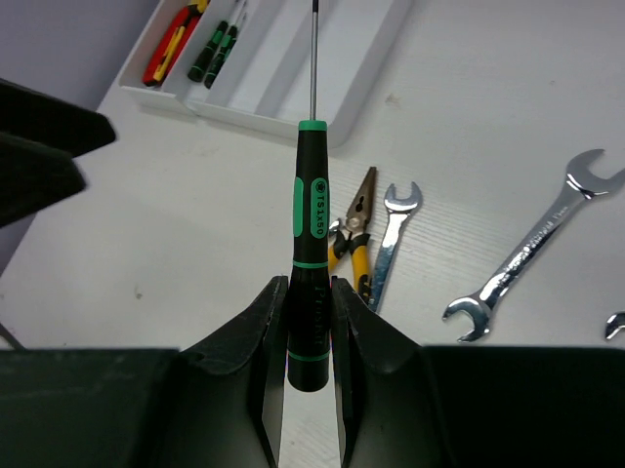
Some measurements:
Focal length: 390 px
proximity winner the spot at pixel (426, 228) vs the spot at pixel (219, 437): The spot at pixel (219, 437).
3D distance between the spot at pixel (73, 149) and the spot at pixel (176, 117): 375 mm.
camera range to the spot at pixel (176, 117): 519 mm.
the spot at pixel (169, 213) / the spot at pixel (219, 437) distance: 447 mm.
